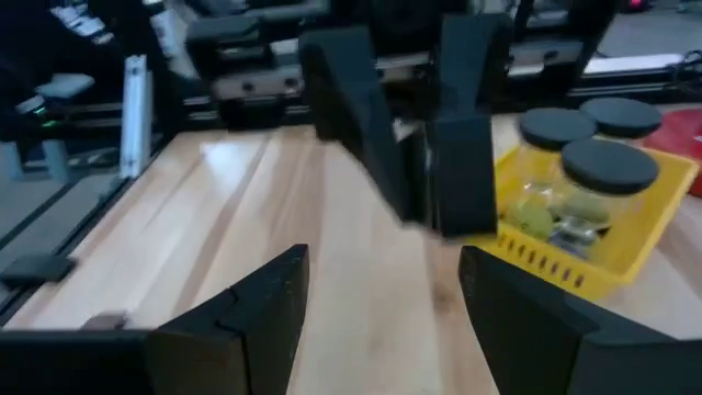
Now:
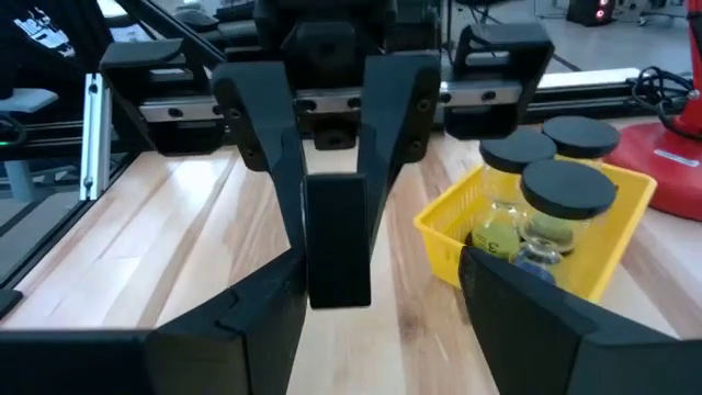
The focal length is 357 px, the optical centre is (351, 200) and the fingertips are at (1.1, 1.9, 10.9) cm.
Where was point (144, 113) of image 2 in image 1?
[218, 88]
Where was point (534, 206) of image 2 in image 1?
[573, 182]
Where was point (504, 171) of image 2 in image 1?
[542, 149]
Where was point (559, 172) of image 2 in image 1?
[600, 150]
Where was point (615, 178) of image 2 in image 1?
[657, 157]
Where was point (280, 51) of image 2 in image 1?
[353, 18]
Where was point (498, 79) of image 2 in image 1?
[558, 39]
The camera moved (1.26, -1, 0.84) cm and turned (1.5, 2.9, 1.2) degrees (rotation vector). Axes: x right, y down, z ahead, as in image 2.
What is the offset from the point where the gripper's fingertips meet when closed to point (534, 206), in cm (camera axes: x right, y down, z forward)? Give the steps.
In image 1: (573, 182)
Lens distortion: small
Without the rotation = (573, 182) rotated by (-1.5, -2.9, -1.2) degrees = (548, 187)
Shift in y = 187 - 206 = -19 px
Pixels from centre = 187 - 200 = -13 px
Depth = (focal length * move down - pixels from centre * move ahead) / shift = (357 * (-1) - (-13) * 0.84) / (-19) = (-357 - (-10.92)) / (-19) = -346.08 / (-19) = 18.2 cm
Right of the camera = (x - centre x) * depth / focal length = (534 - 351) * 18.2 / 357 = 9.3 cm
Down from the camera = (y - centre y) * depth / focal length = (206 - 200) * 18.2 / 357 = 0.3 cm
Offset = (right, down, depth) - fingertips = (9.3, 0.3, 18.2) - (1.1, 1.9, 10.9) = (8.2, -1.6, 7.3) cm
Would closing now pinch that exact spot? no
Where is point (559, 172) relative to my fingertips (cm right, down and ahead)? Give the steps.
In image 1: (600, 150)
Lens distortion: small
Without the rotation = (600, 150) rotated by (-1.5, -2.9, -1.2) degrees = (572, 156)
Shift in y = 156 - 172 = -16 px
Pixels from centre = 156 - 200 = -44 px
Depth = (focal length * move down - pixels from centre * move ahead) / shift = (357 * (-1) - (-44) * 0.84) / (-16) = (-357 - (-36.96)) / (-16) = -320.04 / (-16) = 20.0 cm
Right of the camera: about 11.8 cm
Down from the camera: about -1.6 cm
Offset = (right, down, depth) - fingertips = (11.8, -1.6, 20.0) - (1.1, 1.9, 10.9) = (10.7, -3.5, 9.1) cm
Would closing now pinch that exact spot? no
